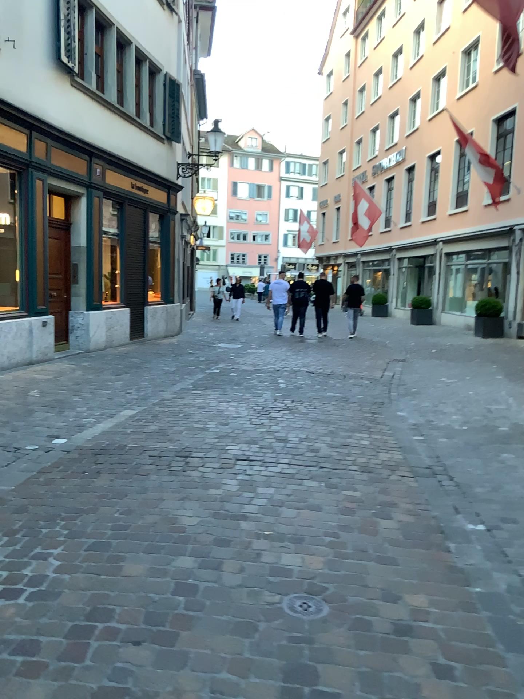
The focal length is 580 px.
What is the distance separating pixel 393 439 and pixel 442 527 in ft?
5.66

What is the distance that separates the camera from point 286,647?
2.02 m

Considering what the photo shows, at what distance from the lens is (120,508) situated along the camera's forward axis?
322cm

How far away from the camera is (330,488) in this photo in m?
3.65

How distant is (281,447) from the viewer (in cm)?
451

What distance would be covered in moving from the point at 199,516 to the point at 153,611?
929mm

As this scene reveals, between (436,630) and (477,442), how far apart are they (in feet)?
9.71

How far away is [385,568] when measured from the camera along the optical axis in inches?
105

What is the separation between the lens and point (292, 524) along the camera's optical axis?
308 centimetres

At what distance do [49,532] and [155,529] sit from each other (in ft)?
1.74

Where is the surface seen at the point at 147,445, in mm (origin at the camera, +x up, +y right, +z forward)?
(-794, -874, 4461)

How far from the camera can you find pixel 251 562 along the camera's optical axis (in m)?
2.64

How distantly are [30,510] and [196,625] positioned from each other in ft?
4.88

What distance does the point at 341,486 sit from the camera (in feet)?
12.2

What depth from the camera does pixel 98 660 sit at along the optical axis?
75.4 inches

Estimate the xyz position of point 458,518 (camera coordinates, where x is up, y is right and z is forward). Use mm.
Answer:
(-1007, 1124, 3299)

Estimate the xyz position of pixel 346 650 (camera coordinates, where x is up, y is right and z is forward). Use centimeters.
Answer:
(-108, 30, 204)
